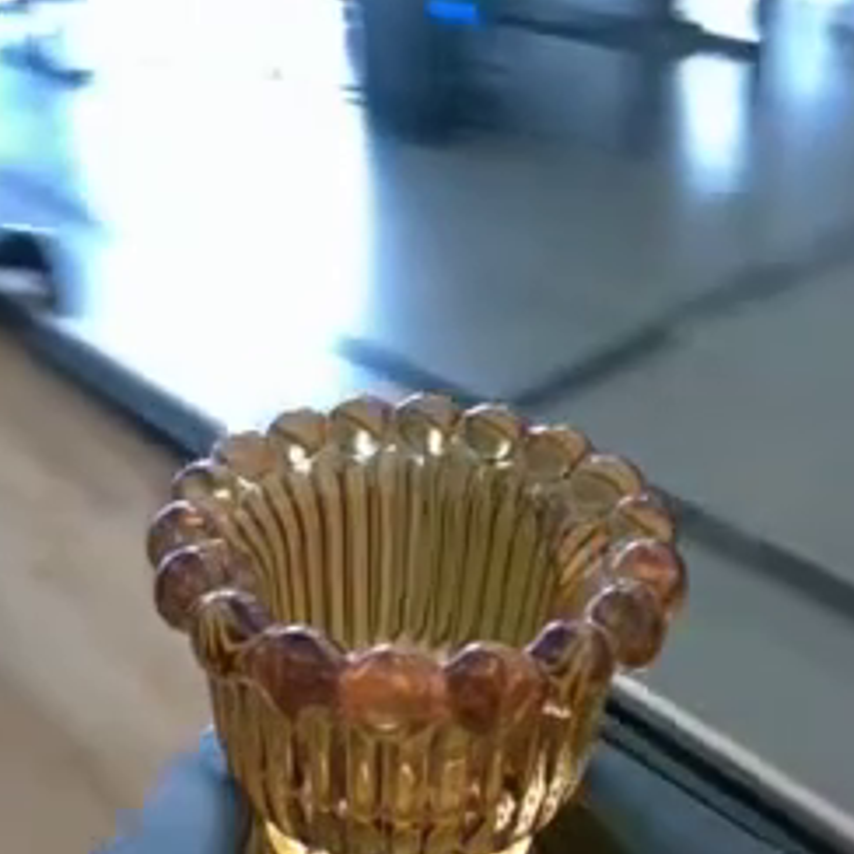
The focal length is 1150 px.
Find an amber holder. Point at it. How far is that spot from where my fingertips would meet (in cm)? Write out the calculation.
Where the fingertips would meet: pixel (420, 796), depth ≈ 10.9 cm
Amber holder: pixel (418, 561), depth ≈ 10.5 cm
Forward = object depth − fingertip depth = 10.5 − 10.9 = -0.4 cm
Right of the fingertips ≈ -0.1 cm
Down from the fingertips ≈ -2.2 cm
Distance = √(forward² + right² + down²) = √((-0.4)² + (-0.1)² + (-2.2)²) = 2.2 cm
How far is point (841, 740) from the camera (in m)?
1.50
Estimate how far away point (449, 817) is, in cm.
8.7
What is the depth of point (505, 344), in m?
2.42
